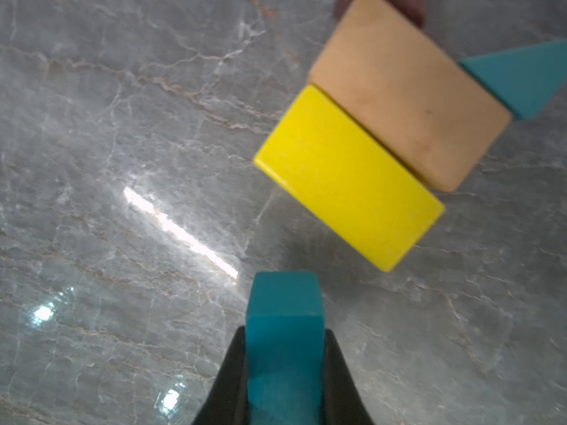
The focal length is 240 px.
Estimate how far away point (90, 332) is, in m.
0.129
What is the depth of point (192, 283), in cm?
12.3
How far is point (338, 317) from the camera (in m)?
0.124
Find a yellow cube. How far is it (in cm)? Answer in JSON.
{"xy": [319, 155], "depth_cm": 8.1}
